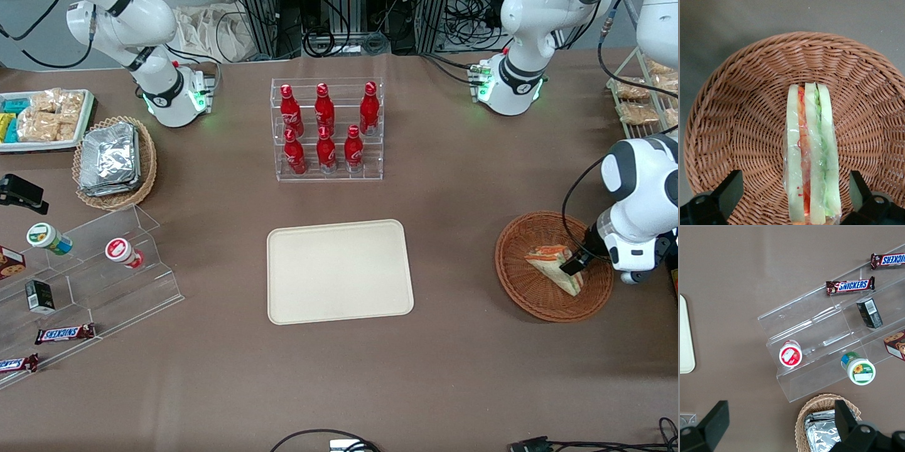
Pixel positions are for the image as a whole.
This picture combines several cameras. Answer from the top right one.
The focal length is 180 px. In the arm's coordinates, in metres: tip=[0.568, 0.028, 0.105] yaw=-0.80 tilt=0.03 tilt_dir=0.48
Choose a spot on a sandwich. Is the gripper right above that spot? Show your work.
Sandwich: pixel (810, 159)
Going straight down, the gripper lands at: (798, 169)
Gap right in the picture ≈ 0.012 m
Gap up in the picture ≈ 0.007 m
Picture right, in the arm's axes = (cos(yaw), sin(yaw)) = (cos(-0.80), sin(-0.80)) = (0.697, -0.717)
Picture up, in the arm's axes = (-sin(yaw), cos(yaw)) = (0.717, 0.697)
Move = gap right × picture right + gap up × picture up = 0.012 × (0.697, -0.717) + 0.007 × (0.717, 0.697) = (0.013, -0.004) m
New position = tip + move = (0.568, 0.028) + (0.013, -0.004) = (0.581, 0.024) m
Length of the move = √(0.013² + (-0.004)²) = 0.014 m
Lined up (within 0.02 m)? 0.014 < 0.02, so yes
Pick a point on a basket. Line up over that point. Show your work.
Basket: pixel (730, 117)
Going straight down, the gripper lands at: (798, 169)
Gap right in the picture ≈ -0.096 m
Gap up in the picture ≈ 0.037 m
Picture right, in the arm's axes = (cos(yaw), sin(yaw)) = (cos(-0.80), sin(-0.80)) = (0.697, -0.717)
Picture up, in the arm's axes = (-sin(yaw), cos(yaw)) = (0.717, 0.697)
Move = gap right × picture right + gap up × picture up = -0.096 × (0.697, -0.717) + 0.037 × (0.717, 0.697) = (-0.040, 0.095) m
New position = tip + move = (0.568, 0.028) + (-0.040, 0.095) = (0.528, 0.123) m
Length of the move = √((-0.040)² + 0.095²) = 0.103 m
Lined up before the move (within 0.02 m)? 0.103 ≥ 0.02, so no
